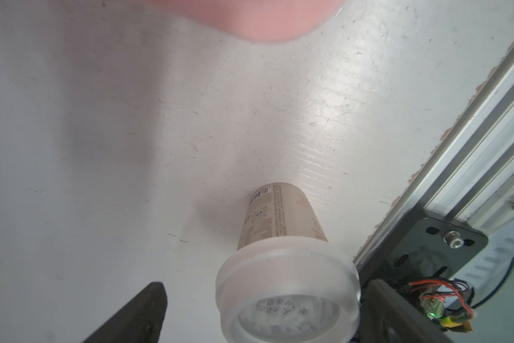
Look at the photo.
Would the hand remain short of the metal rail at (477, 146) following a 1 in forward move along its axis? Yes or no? Yes
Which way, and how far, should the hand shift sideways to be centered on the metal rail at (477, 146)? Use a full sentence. I need to move sideways to line up with the metal rail at (477, 146), and the move is 149 mm right.
